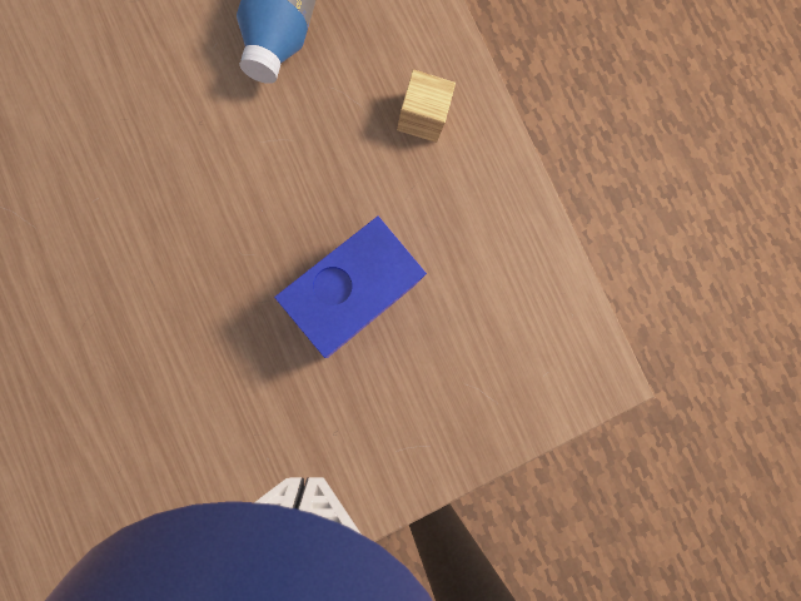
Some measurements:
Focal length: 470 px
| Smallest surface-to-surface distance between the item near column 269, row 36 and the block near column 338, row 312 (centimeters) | 15 centimeters |
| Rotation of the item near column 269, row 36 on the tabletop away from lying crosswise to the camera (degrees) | 77 deg |
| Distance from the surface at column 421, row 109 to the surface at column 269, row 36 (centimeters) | 13 centimeters |
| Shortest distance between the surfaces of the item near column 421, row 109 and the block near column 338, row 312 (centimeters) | 10 centimeters |
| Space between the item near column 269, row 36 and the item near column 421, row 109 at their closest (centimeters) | 9 centimeters |
